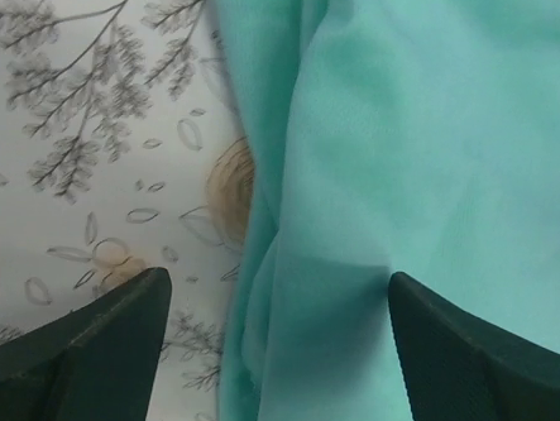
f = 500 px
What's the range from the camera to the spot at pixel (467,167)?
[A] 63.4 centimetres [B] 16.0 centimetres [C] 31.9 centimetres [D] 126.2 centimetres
B

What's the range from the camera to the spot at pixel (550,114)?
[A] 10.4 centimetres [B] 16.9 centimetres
B

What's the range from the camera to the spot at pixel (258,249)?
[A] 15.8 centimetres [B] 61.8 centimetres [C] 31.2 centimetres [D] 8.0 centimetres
A

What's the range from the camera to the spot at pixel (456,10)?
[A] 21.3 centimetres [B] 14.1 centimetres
B

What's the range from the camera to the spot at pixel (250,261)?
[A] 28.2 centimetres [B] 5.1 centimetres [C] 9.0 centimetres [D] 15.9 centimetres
D

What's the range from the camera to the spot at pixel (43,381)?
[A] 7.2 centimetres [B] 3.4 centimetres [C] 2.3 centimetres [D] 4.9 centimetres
A

